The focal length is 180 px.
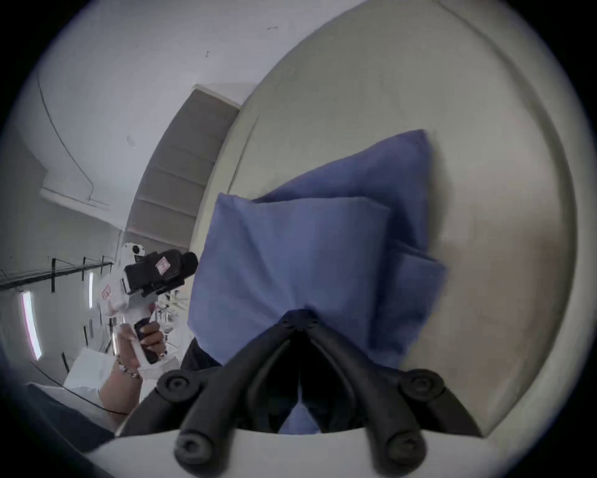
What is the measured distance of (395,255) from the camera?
0.327 ft

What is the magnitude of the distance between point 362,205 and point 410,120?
0.303 feet

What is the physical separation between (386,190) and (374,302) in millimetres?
76

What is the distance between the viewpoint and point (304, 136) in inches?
8.56

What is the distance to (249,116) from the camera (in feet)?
1.861

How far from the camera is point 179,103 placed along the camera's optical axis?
77.7 centimetres

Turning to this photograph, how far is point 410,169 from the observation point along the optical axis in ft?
0.332

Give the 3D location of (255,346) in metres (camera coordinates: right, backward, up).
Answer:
(-0.019, -0.068, -0.048)

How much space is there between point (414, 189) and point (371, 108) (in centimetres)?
11.1

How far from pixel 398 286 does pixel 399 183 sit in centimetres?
6.9

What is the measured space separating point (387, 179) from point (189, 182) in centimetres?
90.8

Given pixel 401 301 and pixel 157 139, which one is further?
pixel 157 139

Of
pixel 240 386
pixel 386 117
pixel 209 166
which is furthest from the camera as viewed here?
pixel 209 166

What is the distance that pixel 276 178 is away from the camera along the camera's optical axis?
0.799ft

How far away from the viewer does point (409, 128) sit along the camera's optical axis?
107mm

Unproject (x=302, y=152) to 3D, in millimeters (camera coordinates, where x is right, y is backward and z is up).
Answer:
(5, -210, 112)

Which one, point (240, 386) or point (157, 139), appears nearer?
point (240, 386)

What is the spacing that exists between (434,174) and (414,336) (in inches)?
4.10

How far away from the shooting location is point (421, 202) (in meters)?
0.095

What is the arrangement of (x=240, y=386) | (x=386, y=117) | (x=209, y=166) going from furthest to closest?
(x=209, y=166)
(x=386, y=117)
(x=240, y=386)

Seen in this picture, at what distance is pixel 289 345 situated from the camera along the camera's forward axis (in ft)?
0.242

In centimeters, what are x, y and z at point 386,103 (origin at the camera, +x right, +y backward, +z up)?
(8.7, -12.6, 13.4)

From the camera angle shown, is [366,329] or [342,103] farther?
[342,103]
